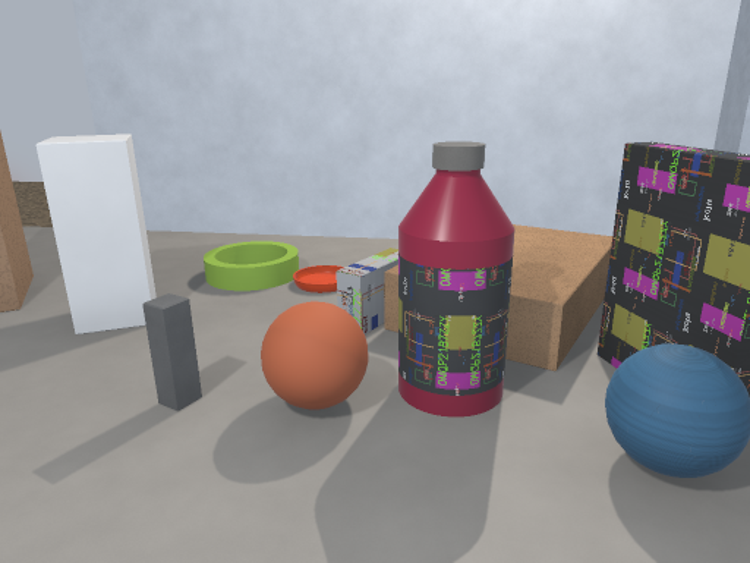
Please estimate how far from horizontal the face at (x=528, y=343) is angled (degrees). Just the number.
90
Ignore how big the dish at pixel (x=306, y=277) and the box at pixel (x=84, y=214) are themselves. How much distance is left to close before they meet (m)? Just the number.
0.130
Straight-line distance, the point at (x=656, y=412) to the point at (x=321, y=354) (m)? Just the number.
0.173
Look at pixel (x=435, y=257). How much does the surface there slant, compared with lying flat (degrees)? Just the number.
90
